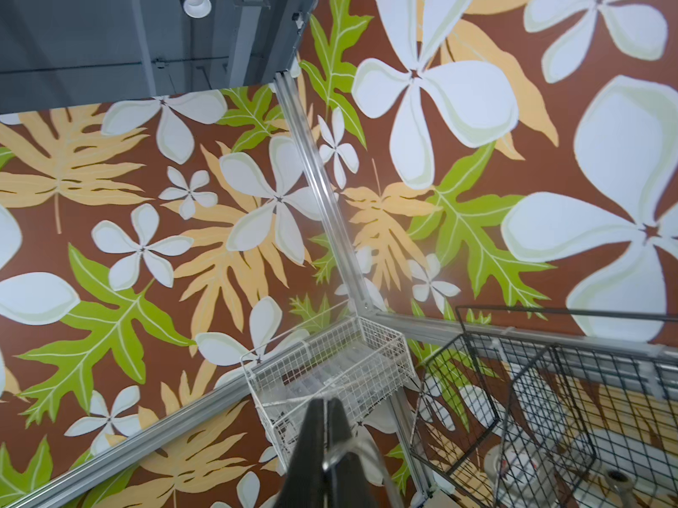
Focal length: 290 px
In camera coordinates, pixel column 471, row 197 has a depth of thirty-six centimetres.
As far as I can tell, pixel column 74, row 115 is forty-six centimetres from the camera.
Of pixel column 620, row 462 and pixel column 107, row 454, the more distant from the viewpoint is pixel column 107, row 454.
